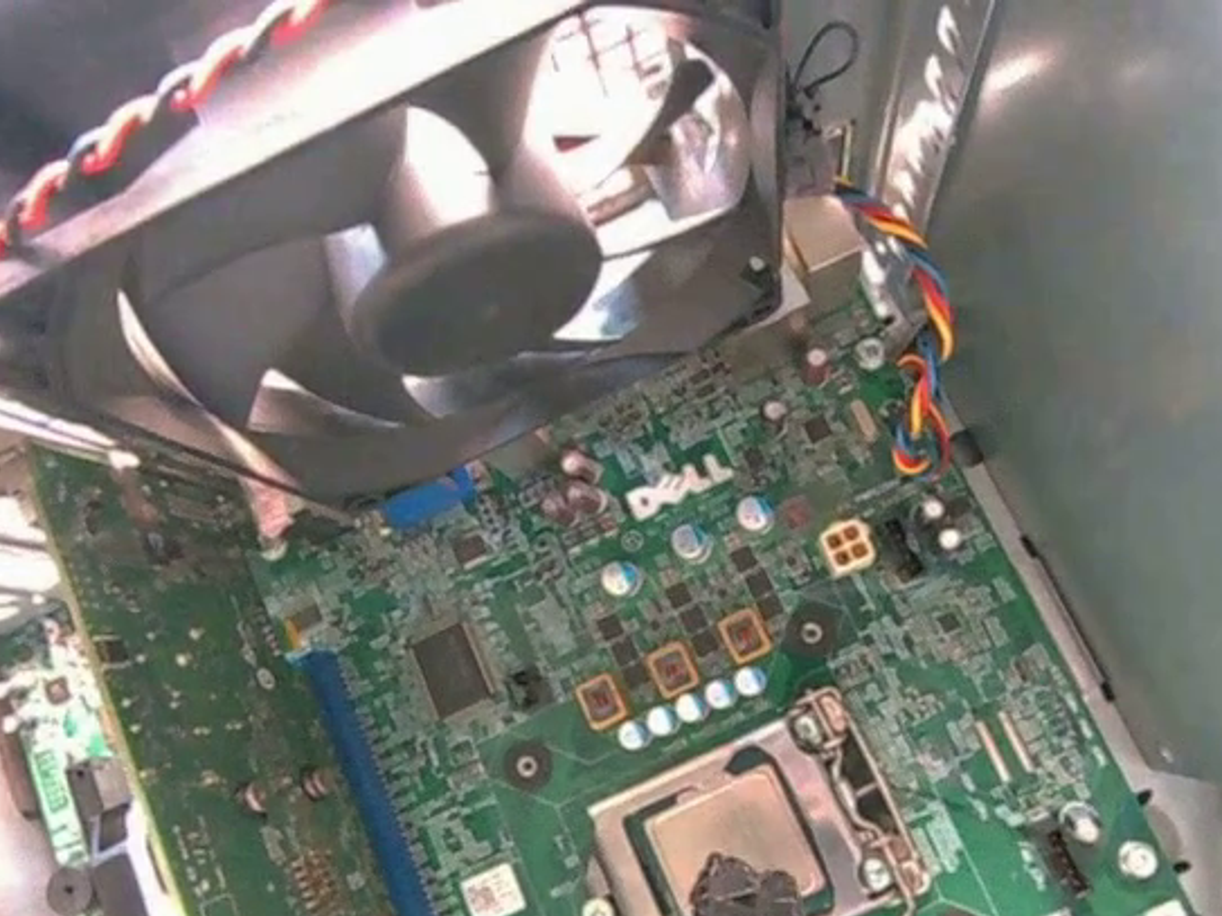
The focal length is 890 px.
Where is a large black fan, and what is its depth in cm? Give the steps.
Pixel: (430, 250)
Opposite edges: (140, 426), (780, 102)
Size in pixels = sqrt((780 - 140)^2 + (426 - 102)^2) = 717 px
Physical size ≈ 9.4 cm
Distance from the camera = focal length * physical size / size in pixels = 890 * 9.4 / 717 = 11.7 cm
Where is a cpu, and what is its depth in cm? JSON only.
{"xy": [732, 836], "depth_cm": 20.5}
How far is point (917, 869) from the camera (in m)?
0.203
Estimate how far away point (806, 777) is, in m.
0.207
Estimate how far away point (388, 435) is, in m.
0.164
